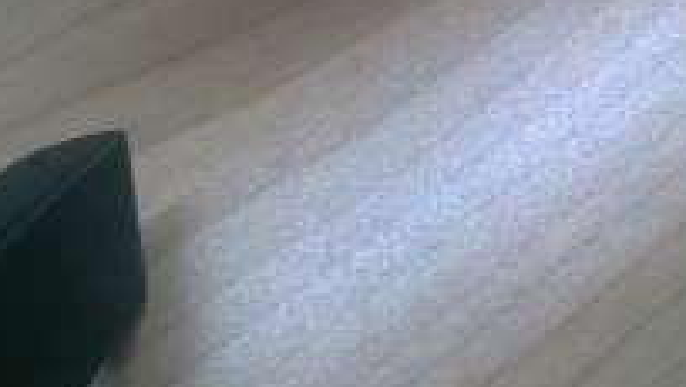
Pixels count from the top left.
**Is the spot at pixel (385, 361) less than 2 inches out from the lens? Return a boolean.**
False

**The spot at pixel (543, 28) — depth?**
5.6 inches

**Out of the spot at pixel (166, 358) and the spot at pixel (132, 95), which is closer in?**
The spot at pixel (166, 358)

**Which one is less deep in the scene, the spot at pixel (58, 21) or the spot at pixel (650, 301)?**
The spot at pixel (650, 301)

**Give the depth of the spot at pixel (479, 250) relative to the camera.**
5.0 inches

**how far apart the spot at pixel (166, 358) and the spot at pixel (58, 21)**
3.0 inches

